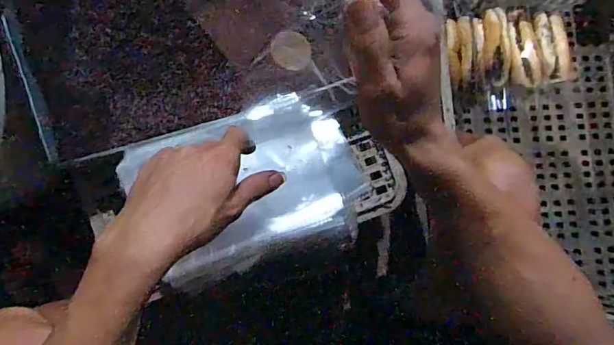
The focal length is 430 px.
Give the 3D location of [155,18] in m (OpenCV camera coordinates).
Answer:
(-0.187, -0.190, 0.533)

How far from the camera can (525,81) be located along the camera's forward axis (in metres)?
0.812

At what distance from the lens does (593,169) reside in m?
0.835

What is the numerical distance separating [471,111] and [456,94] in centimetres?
4.7

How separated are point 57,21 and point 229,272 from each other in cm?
35.6

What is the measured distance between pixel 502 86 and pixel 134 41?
64.1cm

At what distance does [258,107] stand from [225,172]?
0.182 meters

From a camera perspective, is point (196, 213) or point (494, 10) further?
point (494, 10)

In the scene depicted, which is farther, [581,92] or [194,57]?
[581,92]

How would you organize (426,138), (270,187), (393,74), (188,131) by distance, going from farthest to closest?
(188,131) → (270,187) → (426,138) → (393,74)

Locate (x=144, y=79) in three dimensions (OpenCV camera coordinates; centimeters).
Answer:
(-20.5, -11.7, 54.7)

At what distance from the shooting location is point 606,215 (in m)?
0.824

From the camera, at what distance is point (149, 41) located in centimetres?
54.0

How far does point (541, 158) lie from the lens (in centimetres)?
83.4

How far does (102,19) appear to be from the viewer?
527 mm

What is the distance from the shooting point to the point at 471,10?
31.33 inches

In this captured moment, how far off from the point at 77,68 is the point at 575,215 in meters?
0.868

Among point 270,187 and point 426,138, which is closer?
point 426,138

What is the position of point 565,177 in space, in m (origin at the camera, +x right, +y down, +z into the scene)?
(0.498, 0.010, 0.834)

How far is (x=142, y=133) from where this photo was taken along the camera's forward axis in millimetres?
552

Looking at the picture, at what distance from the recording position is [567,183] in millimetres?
831

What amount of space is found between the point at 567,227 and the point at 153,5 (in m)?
0.804

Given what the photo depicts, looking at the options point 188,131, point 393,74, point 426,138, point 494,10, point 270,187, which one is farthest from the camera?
point 494,10
